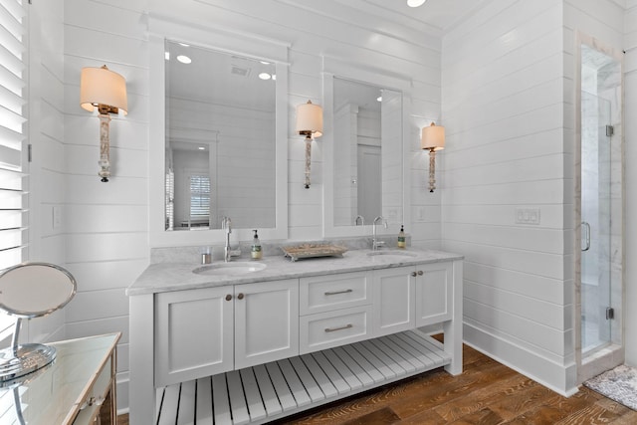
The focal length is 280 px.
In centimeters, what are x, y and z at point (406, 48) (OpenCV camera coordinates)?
(81, -152, 260)

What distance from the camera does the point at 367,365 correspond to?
1.93m

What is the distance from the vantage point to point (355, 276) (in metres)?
1.73

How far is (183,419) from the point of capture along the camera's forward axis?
1465mm

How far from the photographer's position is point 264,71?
6.82 ft

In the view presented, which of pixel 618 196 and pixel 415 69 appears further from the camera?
pixel 415 69

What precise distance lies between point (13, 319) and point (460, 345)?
8.18ft

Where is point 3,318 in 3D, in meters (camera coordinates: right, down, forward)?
(-1.16, 0.39, 1.04)

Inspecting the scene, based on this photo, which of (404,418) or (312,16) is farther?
(312,16)

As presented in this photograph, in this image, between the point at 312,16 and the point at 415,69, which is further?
the point at 415,69

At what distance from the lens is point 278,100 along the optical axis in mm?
2115

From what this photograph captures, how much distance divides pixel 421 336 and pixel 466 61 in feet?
8.12

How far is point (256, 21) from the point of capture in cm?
205

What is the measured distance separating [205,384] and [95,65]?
2036 mm

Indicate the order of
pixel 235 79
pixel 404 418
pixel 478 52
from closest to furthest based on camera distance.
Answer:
1. pixel 404 418
2. pixel 235 79
3. pixel 478 52

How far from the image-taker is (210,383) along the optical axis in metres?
1.73

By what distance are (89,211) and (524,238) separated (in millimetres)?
2923

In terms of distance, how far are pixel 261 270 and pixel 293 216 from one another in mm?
643

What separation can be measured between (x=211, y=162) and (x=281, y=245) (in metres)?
0.77

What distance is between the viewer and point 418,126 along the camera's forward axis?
2.68m

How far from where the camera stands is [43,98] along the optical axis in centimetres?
140

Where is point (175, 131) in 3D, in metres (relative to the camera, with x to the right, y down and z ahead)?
(-0.94, -0.53, 1.85)

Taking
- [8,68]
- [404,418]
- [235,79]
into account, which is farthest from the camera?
[235,79]
